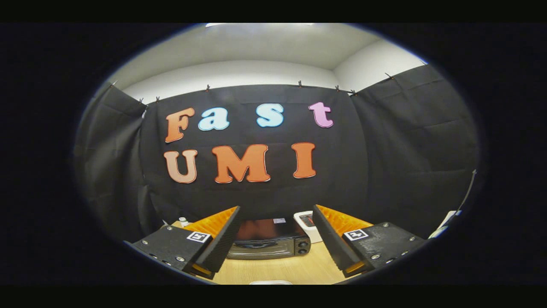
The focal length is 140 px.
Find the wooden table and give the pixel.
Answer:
(290, 269)

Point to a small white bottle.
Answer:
[183,221]

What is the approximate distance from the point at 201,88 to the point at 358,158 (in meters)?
1.975

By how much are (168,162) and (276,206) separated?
91.2 cm

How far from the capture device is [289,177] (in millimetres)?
946

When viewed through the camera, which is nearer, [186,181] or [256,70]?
[186,181]

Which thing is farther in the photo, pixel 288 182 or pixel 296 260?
pixel 288 182

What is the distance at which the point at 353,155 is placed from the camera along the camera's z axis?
1.007m

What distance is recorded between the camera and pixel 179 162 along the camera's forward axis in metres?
0.854

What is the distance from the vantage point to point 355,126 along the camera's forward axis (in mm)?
1014

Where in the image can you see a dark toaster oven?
(269, 239)

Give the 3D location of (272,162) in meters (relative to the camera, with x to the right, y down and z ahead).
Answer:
(-0.028, 0.022, 0.933)

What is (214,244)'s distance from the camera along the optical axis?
0.243 feet

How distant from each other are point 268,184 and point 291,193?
0.179 m

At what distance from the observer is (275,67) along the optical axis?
1.579 meters

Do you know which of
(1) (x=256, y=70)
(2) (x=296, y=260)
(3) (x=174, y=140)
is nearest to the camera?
(2) (x=296, y=260)

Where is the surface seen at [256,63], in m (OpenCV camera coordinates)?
(-0.295, -1.592, 1.530)

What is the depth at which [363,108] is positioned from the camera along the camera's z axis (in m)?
0.981

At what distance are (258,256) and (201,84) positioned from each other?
6.706ft

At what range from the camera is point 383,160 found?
855 mm
